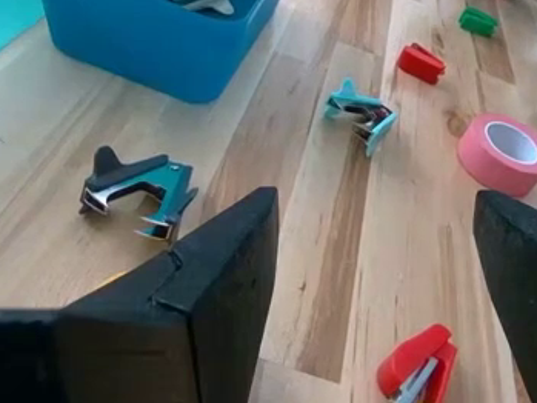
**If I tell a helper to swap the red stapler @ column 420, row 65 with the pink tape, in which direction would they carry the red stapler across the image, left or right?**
Right

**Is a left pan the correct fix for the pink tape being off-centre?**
No

